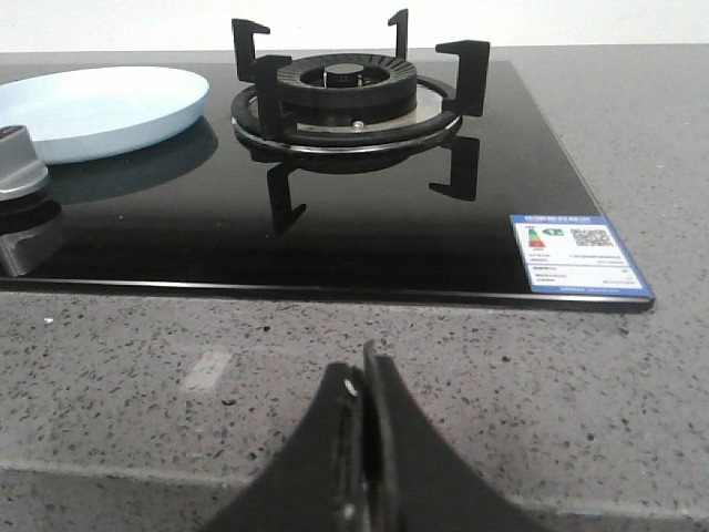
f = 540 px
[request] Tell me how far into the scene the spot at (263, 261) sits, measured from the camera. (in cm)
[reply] 24.9 centimetres
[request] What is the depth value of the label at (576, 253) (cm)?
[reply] 24.3 centimetres
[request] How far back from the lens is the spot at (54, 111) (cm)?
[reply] 44.2 centimetres
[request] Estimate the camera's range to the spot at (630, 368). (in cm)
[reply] 19.3 centimetres
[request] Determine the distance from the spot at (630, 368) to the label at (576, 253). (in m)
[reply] 0.064 metres
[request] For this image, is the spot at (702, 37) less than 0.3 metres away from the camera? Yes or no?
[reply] No
